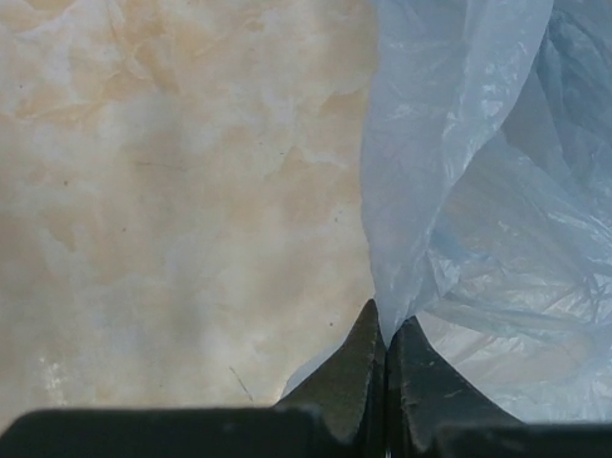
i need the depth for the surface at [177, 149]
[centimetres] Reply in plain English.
From the lens, the surface at [177, 149] is about 24.3 centimetres away.
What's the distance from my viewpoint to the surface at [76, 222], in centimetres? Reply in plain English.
Seen from the camera, the surface at [76, 222] lies at a depth of 24.2 centimetres.
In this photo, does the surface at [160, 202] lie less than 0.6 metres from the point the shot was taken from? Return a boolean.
True
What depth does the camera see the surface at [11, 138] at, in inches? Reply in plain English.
The camera is separated from the surface at [11, 138] by 9.3 inches.
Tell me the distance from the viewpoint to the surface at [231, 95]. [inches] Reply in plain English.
In this image, the depth of the surface at [231, 95] is roughly 9.5 inches.
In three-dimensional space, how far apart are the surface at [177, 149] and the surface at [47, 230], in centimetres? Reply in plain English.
The estimated distance from the surface at [47, 230] to the surface at [177, 149] is 6.2 centimetres.
